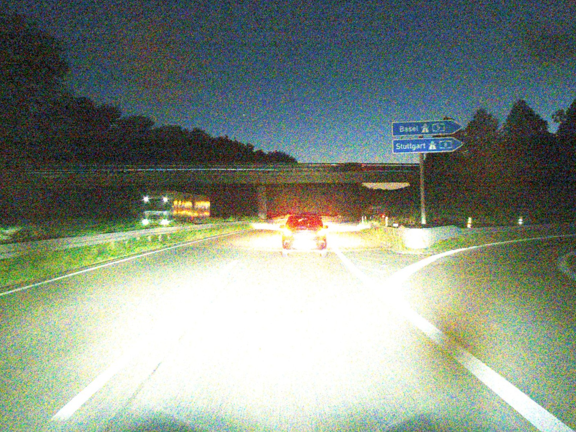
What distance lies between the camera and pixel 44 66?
169 ft

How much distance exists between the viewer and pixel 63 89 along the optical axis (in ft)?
173

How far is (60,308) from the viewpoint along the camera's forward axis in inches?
390

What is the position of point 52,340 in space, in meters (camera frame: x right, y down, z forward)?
(-2.74, 1.38, 7.39)

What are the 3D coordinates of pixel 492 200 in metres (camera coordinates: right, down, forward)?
(16.04, -1.18, 49.58)

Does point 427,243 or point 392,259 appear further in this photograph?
point 427,243

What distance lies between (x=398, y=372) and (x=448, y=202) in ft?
162

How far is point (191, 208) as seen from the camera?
7246 centimetres

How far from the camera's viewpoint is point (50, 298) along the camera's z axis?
11031 mm

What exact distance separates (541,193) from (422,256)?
3262 centimetres

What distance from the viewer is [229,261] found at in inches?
774

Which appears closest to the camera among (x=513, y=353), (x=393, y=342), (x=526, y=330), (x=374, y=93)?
(x=513, y=353)

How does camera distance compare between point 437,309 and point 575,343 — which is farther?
point 437,309

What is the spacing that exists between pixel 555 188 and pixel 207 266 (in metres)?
43.6

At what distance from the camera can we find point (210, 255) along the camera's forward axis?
22352mm

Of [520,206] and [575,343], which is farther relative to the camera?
[520,206]

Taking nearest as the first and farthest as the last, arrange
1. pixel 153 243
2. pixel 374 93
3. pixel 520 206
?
pixel 153 243
pixel 374 93
pixel 520 206

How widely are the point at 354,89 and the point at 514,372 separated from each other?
93.3ft

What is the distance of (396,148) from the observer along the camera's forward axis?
33677mm

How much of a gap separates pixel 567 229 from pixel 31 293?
41.1 metres

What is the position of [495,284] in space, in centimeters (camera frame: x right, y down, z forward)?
(478, 151, 1455)

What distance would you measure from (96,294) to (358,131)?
2411cm

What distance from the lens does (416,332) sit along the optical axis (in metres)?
8.29
